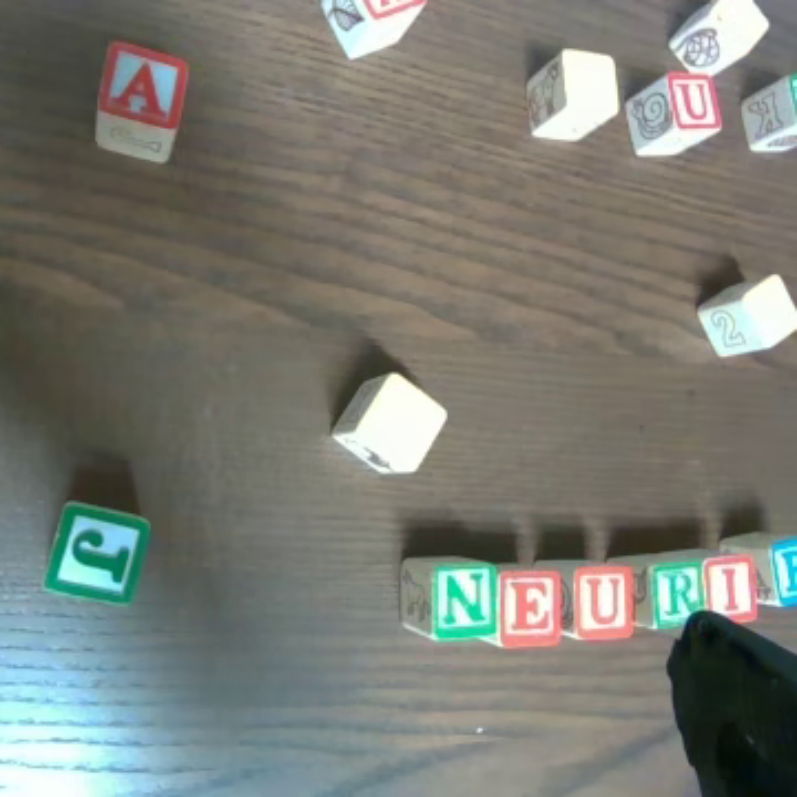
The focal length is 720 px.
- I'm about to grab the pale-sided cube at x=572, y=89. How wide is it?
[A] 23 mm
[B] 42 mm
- B
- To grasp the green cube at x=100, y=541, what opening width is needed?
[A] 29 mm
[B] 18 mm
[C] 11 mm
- A
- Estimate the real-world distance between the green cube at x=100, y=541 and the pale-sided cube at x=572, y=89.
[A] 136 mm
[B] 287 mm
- B
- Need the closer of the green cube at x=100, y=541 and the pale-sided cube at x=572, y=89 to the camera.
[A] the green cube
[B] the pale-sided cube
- A
